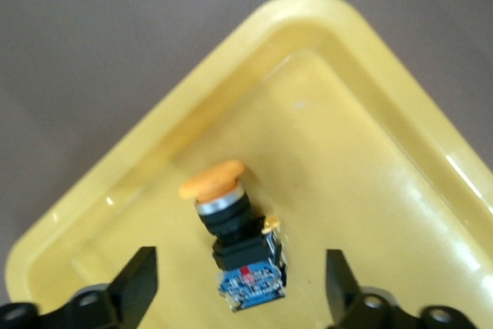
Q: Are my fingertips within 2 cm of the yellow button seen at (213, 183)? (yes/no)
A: No
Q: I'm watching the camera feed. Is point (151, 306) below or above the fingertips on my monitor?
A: Below
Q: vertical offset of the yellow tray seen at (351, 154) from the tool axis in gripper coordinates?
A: Up by 4.6 cm
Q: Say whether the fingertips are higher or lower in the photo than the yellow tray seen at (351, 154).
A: Lower
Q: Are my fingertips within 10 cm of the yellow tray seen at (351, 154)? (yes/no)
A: Yes
